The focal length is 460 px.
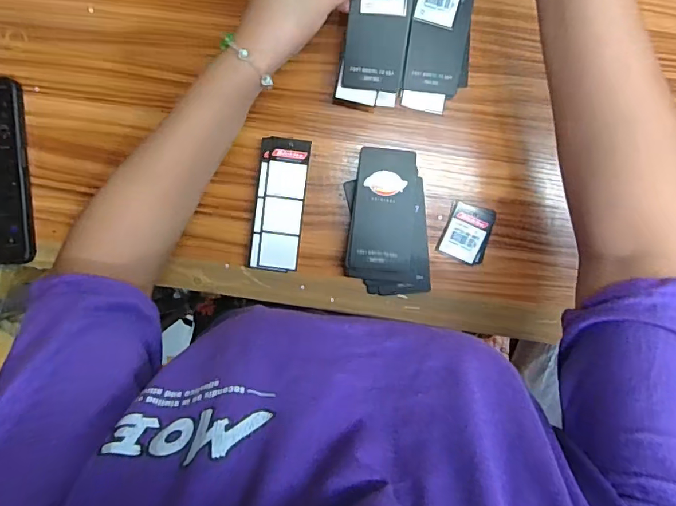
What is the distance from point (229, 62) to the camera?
1.056 ft

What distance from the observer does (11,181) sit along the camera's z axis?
42.3 cm

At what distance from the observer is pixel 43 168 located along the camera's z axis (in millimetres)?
446

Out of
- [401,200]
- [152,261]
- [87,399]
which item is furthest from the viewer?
[401,200]

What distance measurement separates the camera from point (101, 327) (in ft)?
0.956

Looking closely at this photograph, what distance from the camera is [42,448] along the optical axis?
0.228 meters

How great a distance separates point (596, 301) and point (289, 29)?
276 mm

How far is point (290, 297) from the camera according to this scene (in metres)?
0.445

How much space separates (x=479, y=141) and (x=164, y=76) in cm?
32.2

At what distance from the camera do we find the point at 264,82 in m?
0.339

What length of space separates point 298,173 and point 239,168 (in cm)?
5.7

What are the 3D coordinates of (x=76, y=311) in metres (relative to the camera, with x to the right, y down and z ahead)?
(-0.167, 0.037, 0.292)

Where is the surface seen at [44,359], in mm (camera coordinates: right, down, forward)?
(-171, 62, 267)

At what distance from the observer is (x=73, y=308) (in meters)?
0.293

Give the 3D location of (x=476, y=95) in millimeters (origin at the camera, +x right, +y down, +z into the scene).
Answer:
(127, -144, 419)

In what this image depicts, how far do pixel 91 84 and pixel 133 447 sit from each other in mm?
367

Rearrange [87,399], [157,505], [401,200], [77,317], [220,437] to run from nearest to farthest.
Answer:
1. [157,505]
2. [220,437]
3. [87,399]
4. [77,317]
5. [401,200]

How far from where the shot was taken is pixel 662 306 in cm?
25.9

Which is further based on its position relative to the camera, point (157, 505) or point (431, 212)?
point (431, 212)

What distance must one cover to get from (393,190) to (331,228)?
0.234 feet

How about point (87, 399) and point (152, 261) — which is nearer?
point (87, 399)

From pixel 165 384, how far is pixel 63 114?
0.320 metres

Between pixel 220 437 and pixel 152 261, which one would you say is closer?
pixel 220 437
